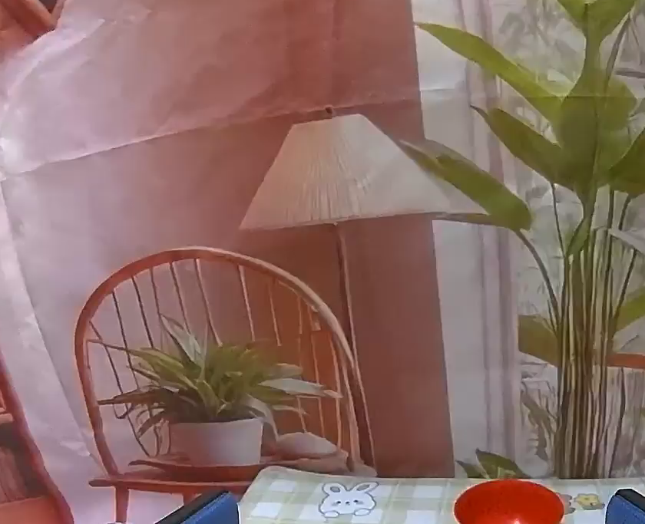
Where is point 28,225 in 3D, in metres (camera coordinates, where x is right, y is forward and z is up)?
(-0.415, 0.738, 0.065)

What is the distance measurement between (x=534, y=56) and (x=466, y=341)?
0.34m

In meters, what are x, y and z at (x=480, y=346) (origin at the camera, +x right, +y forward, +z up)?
(0.183, 0.651, -0.097)

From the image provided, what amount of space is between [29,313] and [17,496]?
336 millimetres

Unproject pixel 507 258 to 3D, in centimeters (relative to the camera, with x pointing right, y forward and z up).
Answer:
(20.5, 62.4, 0.7)

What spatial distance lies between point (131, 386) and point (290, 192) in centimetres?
34.5

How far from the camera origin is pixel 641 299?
591 millimetres

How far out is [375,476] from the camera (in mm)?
732

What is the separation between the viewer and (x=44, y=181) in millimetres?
724

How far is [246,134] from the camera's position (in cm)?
66.5

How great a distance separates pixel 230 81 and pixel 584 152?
410 millimetres

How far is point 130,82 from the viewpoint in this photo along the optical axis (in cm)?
68.2

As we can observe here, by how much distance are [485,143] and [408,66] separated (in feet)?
0.40

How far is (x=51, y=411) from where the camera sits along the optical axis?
784 millimetres

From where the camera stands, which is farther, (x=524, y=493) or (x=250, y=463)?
(x=250, y=463)

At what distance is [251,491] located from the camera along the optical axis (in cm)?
70.4

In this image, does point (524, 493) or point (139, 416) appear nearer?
point (524, 493)

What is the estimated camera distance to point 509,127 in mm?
599

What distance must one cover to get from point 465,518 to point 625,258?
340 millimetres

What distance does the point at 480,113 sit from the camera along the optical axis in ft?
1.98
